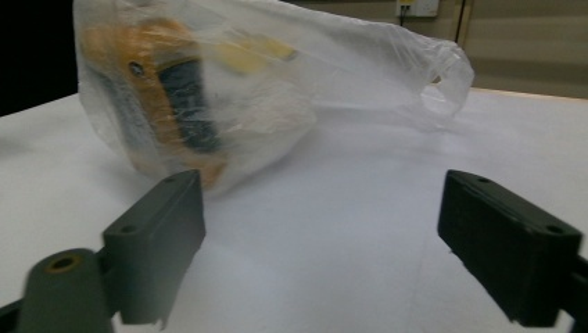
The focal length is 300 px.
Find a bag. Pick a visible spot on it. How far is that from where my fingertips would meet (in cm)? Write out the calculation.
Where the fingertips would meet: at (317, 183), depth: about 11.2 cm
Bag: at (229, 89), depth: about 25.2 cm
Ahead = object depth - fingertip depth = 25.2 - 11.2 = 14.0 cm
Right of the fingertips: about -6.2 cm
Down from the fingertips: about -7.1 cm
Straight-line distance = sqrt(ahead^2 + right^2 + down^2) = sqrt(14.0^2 + (-6.2)^2 + (-7.1)^2) = 16.9 cm
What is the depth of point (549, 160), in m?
0.26
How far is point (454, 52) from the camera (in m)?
0.25
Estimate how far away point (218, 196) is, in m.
0.27
